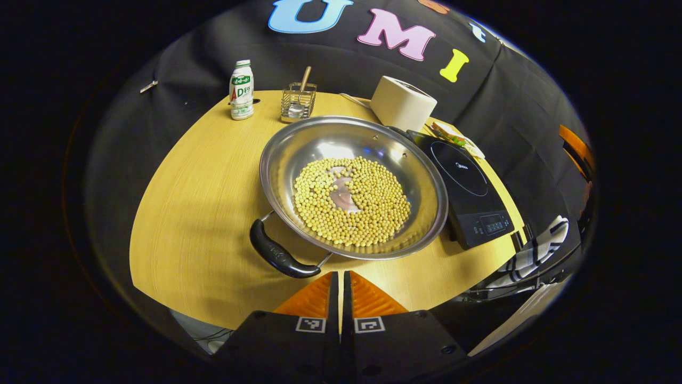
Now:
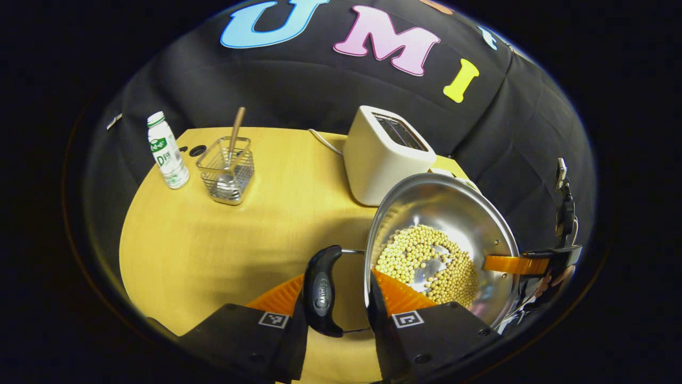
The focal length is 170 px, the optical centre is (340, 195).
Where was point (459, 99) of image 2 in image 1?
[453, 79]
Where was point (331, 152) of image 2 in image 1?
[362, 106]
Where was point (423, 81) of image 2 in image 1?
[423, 65]
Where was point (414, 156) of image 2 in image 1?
[423, 98]
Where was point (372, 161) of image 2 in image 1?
[398, 102]
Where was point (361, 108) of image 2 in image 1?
[384, 76]
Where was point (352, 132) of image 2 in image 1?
[377, 93]
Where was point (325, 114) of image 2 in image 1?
[350, 86]
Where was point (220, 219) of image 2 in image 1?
hidden
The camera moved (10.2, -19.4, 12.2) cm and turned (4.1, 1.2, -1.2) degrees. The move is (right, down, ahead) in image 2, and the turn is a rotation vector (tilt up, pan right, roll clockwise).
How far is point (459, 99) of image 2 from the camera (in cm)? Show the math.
Same point in image 1: (453, 79)
Lens distortion: too large to triangulate
Depth by eye: about 52.5 cm
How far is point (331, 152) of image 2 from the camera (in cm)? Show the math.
Same point in image 1: (362, 106)
Lens distortion: too large to triangulate
Depth by eye: about 47.1 cm
